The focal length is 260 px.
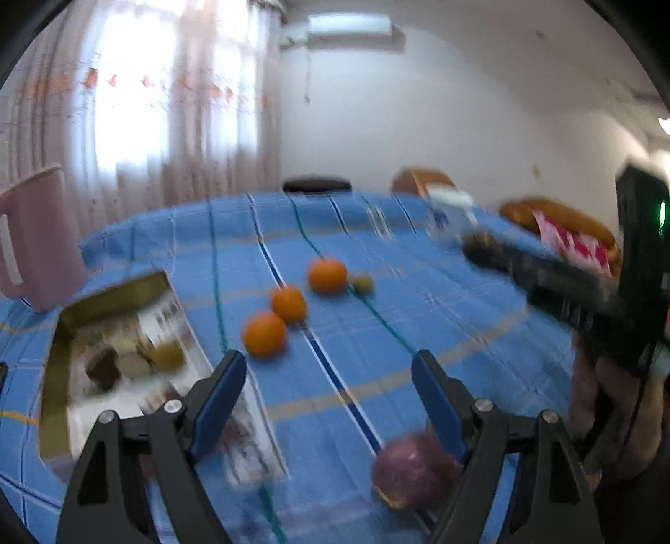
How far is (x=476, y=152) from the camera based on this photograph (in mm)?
2025

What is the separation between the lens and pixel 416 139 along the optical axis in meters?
2.10

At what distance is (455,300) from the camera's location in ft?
0.95

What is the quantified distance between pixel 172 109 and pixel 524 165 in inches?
124.20

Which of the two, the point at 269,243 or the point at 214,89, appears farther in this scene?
the point at 214,89

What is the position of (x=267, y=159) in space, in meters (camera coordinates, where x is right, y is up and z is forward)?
(-0.568, 1.191, 2.153)

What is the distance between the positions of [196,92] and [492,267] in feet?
5.50

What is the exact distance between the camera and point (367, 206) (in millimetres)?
491

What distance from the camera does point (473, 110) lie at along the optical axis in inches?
71.03

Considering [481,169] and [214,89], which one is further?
[481,169]

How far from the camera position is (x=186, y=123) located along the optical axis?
1.03 meters

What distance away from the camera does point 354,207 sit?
1.575 ft

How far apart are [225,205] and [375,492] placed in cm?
46.8

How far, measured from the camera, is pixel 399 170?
90.52 inches

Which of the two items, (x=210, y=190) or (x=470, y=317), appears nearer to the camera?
(x=470, y=317)

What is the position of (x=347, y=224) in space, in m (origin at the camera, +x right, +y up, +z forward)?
(0.037, 0.116, 0.469)

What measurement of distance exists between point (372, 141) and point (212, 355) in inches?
100.07
